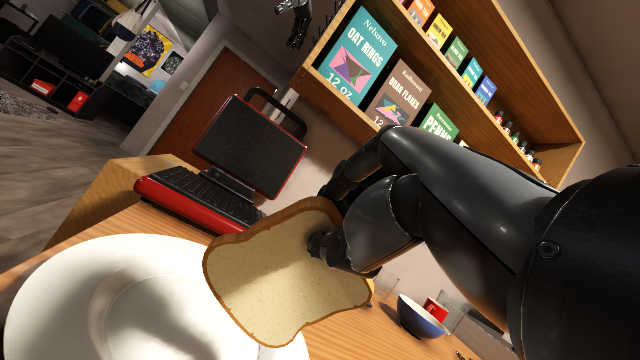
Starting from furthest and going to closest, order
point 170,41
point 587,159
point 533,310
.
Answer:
point 170,41
point 587,159
point 533,310

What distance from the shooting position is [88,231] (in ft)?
0.90

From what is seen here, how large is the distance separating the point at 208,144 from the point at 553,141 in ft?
5.09

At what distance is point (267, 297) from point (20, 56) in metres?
5.17

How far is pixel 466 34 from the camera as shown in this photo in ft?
2.95

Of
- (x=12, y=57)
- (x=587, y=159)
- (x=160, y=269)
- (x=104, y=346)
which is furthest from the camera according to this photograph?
(x=12, y=57)

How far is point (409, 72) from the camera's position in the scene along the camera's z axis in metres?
0.73

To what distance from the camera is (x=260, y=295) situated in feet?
0.59

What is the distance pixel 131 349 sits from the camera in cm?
18.0

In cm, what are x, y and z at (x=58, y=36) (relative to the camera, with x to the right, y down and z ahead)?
(-355.5, -195.1, 306.0)

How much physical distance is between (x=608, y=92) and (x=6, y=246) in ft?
10.45

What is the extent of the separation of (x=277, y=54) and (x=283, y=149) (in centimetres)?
321.3

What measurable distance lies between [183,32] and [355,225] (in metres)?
5.56

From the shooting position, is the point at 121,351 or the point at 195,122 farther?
the point at 195,122

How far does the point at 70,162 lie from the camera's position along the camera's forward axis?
1960 mm

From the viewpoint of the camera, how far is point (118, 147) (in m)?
3.06

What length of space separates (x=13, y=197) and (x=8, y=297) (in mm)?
1836

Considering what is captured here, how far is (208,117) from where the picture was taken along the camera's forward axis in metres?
3.41

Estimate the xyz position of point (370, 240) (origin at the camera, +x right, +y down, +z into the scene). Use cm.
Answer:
(2.1, 2.5, 9.2)

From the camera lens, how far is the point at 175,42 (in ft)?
18.36

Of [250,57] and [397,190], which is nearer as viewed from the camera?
[397,190]

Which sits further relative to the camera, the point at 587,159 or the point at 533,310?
the point at 587,159

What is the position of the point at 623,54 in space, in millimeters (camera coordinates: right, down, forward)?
(1521, -629, 1128)
